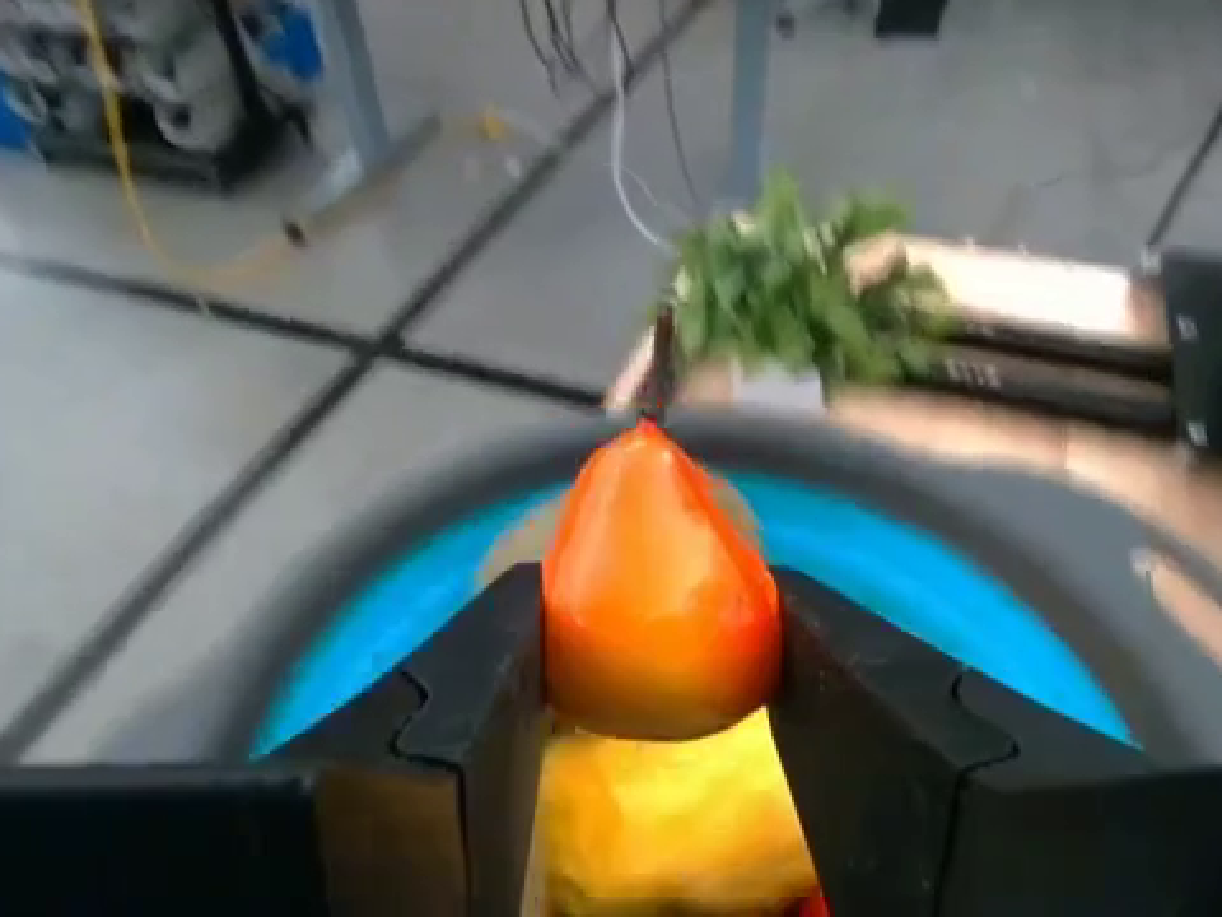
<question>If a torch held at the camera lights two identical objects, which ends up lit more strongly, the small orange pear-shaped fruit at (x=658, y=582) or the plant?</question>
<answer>the small orange pear-shaped fruit</answer>
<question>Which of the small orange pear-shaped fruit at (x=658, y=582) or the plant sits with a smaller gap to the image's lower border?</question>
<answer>the small orange pear-shaped fruit</answer>
